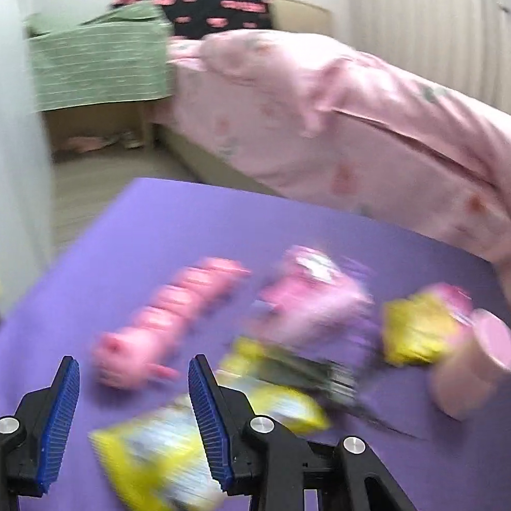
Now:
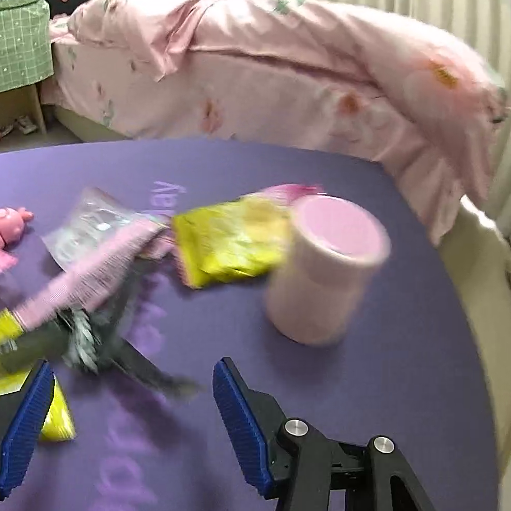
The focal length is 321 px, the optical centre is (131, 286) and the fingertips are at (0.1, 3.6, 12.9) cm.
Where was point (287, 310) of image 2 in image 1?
[449, 392]
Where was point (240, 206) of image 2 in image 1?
[422, 302]
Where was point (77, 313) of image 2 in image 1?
[331, 363]
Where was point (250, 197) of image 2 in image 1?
[427, 295]
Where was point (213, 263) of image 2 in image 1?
[408, 348]
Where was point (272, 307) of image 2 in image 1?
[436, 387]
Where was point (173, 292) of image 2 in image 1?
[373, 362]
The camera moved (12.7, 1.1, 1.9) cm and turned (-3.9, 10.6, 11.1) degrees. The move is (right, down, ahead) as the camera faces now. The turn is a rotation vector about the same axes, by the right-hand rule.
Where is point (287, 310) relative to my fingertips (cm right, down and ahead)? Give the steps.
Same point in image 1: (449, 392)
Lens distortion: too large to triangulate
Depth by eye ≈ 15.6 cm
Right of the camera ≈ 8.3 cm
Down from the camera ≈ 1.3 cm
Offset = (right, down, depth) - fingertips = (8.3, 1.3, 15.6) - (0.1, 3.6, 12.9) = (8.2, -2.3, 2.7) cm
If I closed now, would that point be between the fingertips? no
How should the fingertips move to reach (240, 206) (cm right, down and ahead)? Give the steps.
Same point in image 1: (422, 302)
Lens distortion: too large to triangulate
Depth by eye ≈ 20.4 cm
Right of the camera ≈ 7.4 cm
Down from the camera ≈ -5.4 cm
Offset = (right, down, depth) - fingertips = (7.4, -5.4, 20.4) - (0.1, 3.6, 12.9) = (7.3, -9.0, 7.5) cm
If I closed now, would that point be between the fingertips? no
